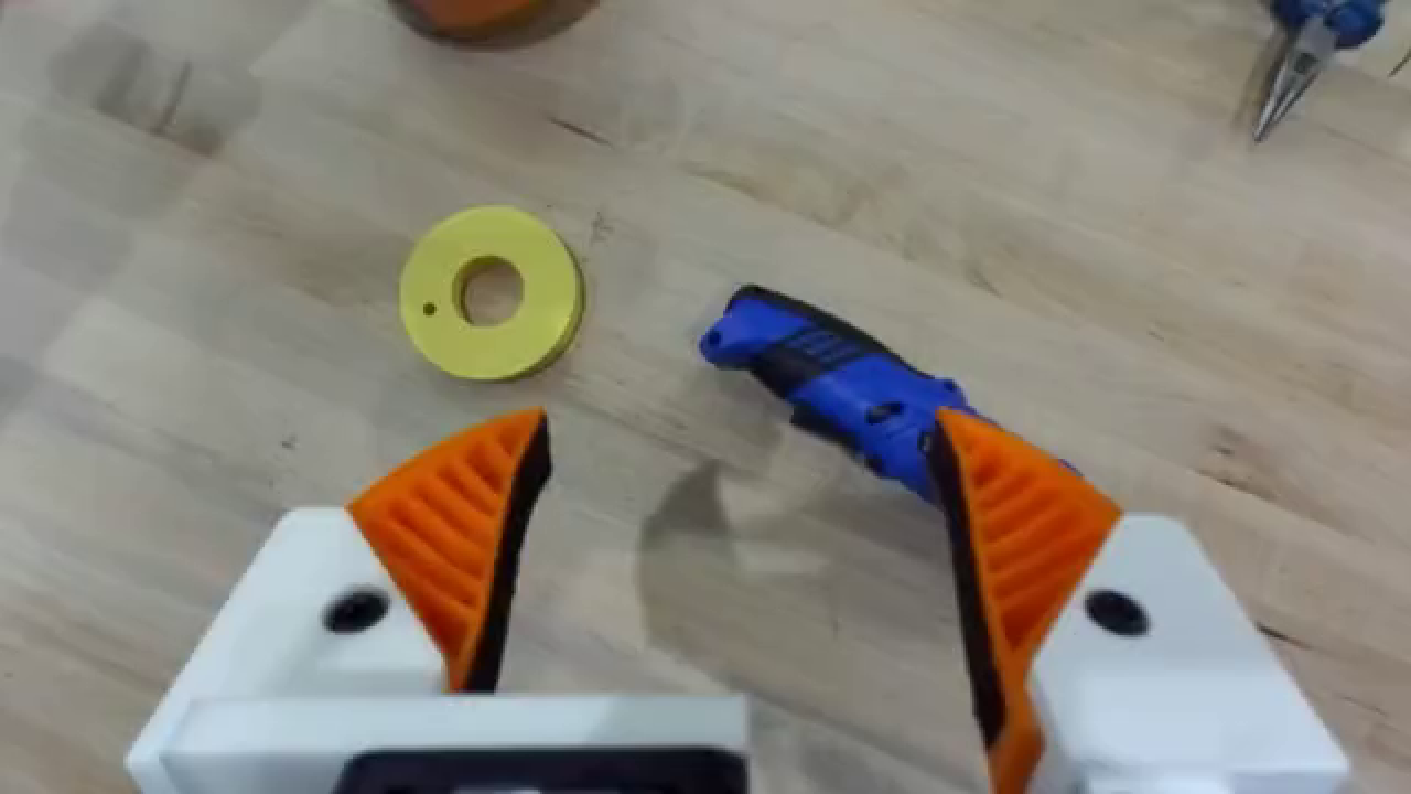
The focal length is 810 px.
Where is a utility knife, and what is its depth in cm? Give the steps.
Position in the image: (836, 387)
Endpoints: (813, 432), (865, 335)
Span in pixels = sqrt((865 - 813)**2 + (432 - 335)**2) = 110 px
Physical span ~ 5.2 cm
Distance from the camera = focal length * physical span / span in pixels = 810 * 5.2 / 110 = 38.3 cm
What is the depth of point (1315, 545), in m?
0.386
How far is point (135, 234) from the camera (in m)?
0.430
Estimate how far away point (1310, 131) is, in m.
0.415
